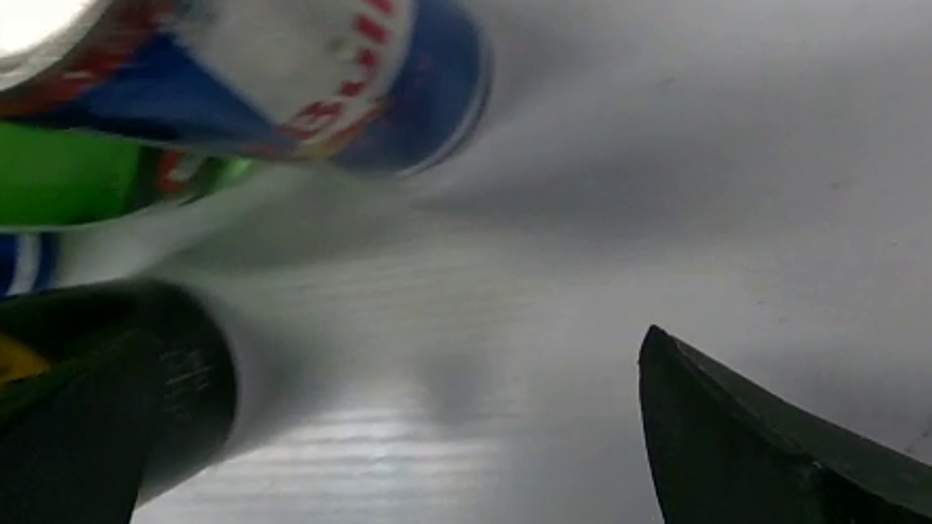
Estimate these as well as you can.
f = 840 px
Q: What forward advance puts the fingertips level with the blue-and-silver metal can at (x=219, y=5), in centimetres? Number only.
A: 0.5
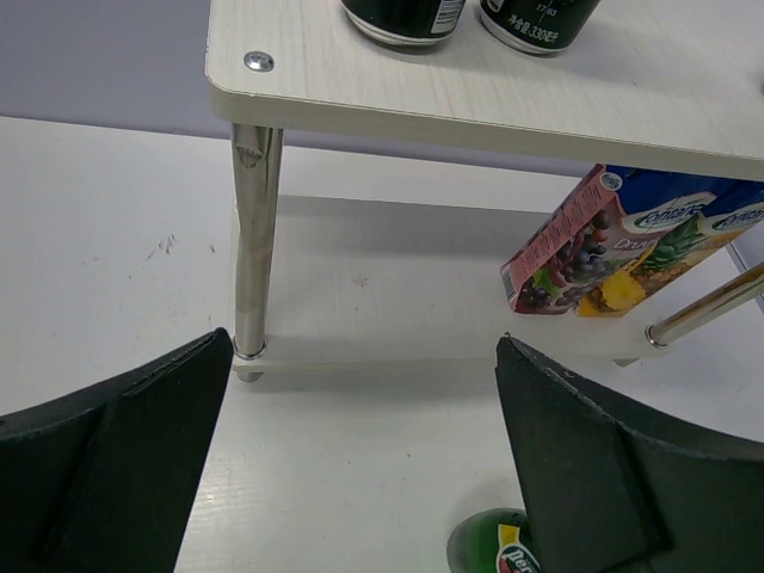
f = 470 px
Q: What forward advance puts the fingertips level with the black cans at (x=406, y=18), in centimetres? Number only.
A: 13.2
